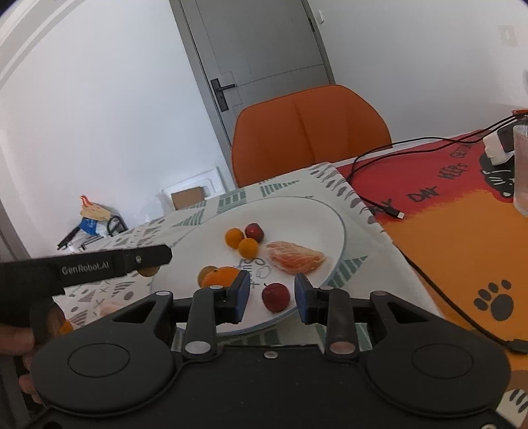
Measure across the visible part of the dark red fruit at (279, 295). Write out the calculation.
True size ≈ 2.3 cm
Opposite edges: (263, 302), (289, 292)
Apparent size = √((289 - 263)² + (302 - 292)²) = 28 px
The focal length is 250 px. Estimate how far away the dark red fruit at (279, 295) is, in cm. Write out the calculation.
Depth = focal length · true size / apparent size = 250 · 2.3 / 28 = 20.5 cm
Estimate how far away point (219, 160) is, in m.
1.65
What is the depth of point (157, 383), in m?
0.04
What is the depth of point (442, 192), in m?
0.28
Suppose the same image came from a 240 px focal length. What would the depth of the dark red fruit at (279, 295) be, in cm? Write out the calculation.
Depth = focal length · true size / apparent size = 240 · 2.3 / 28 = 19.7 cm
